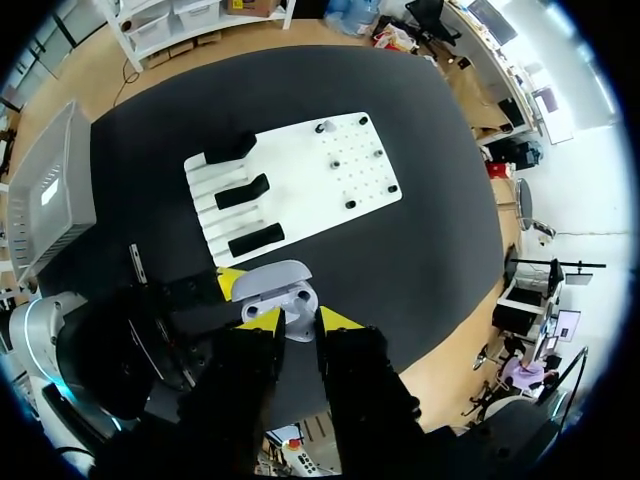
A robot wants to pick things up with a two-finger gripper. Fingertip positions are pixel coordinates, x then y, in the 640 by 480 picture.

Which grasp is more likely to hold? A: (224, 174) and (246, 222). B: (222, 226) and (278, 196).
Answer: A

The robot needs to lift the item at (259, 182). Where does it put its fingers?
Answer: [[237, 180], [248, 211]]

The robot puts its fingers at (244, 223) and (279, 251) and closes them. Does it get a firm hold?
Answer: Yes

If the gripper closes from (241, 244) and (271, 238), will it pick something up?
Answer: No

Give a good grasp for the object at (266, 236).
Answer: [[250, 223], [262, 255]]

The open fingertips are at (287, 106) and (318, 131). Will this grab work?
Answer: No

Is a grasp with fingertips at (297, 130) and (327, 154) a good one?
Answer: No

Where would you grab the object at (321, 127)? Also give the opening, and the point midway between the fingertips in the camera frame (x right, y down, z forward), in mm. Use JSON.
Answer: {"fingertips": [[309, 117], [337, 146]], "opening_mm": 59, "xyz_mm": [22, -145, 277]}

